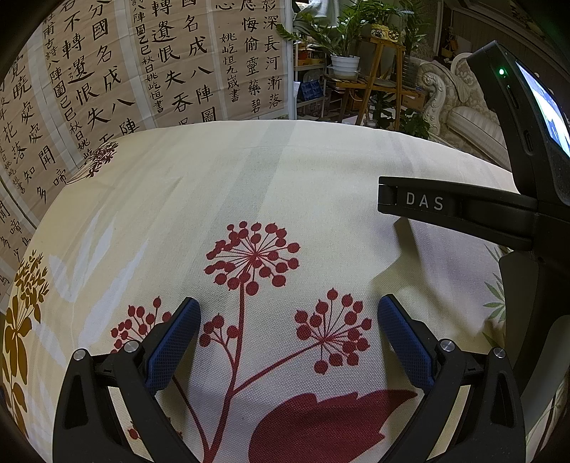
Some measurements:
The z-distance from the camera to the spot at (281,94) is 834 millimetres.
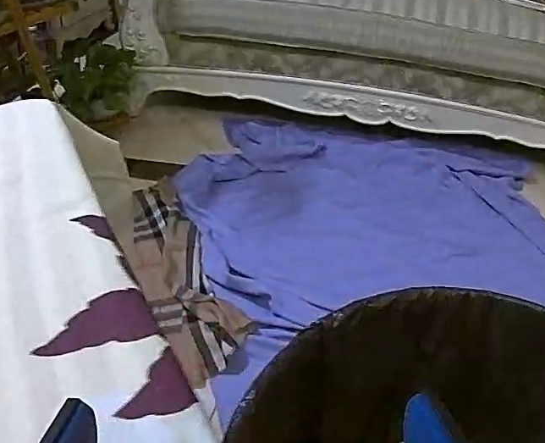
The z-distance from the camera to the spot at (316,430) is 300 millimetres.
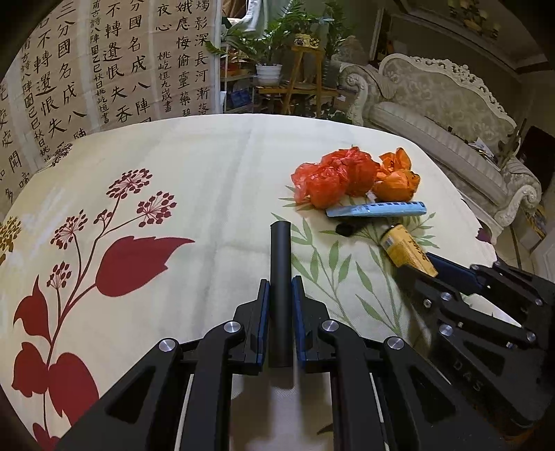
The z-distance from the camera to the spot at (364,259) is 151 millimetres.
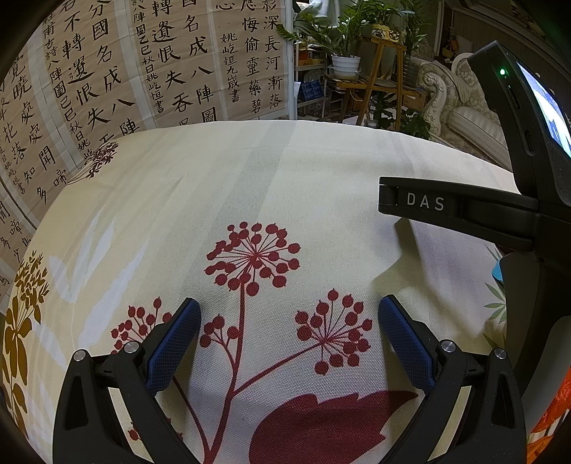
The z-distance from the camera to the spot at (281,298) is 114 millimetres.
